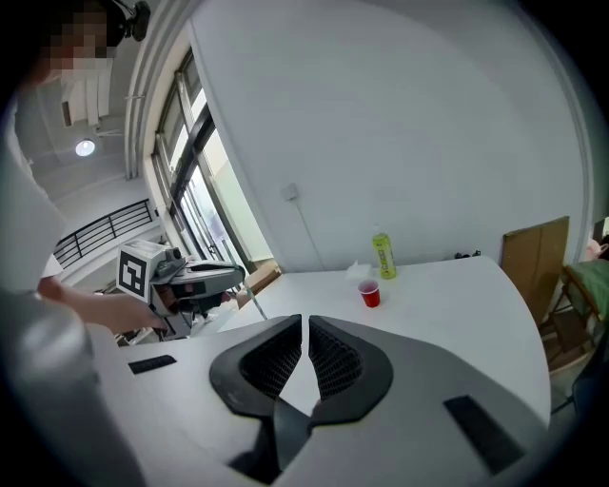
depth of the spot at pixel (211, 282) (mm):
183
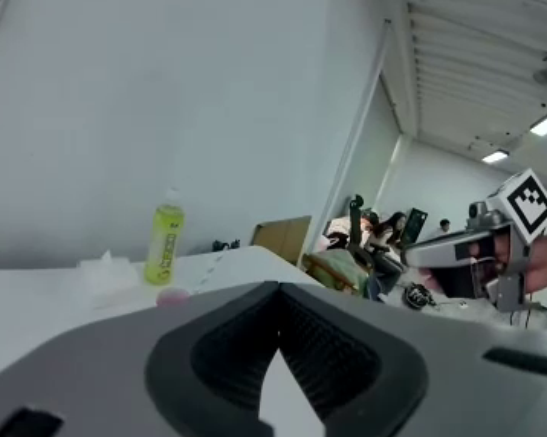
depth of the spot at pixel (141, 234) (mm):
626
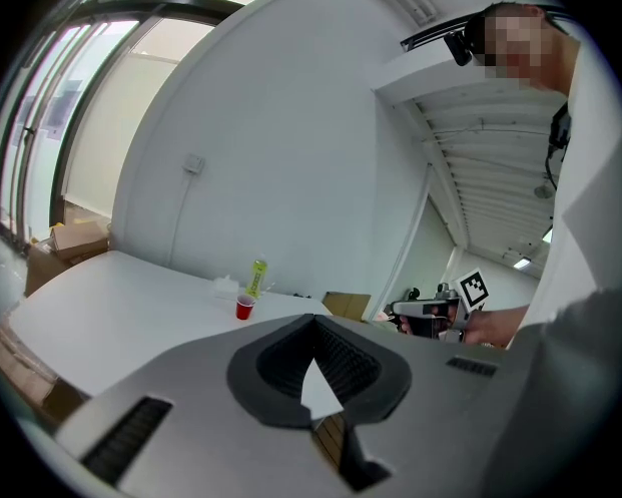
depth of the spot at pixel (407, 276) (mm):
2230
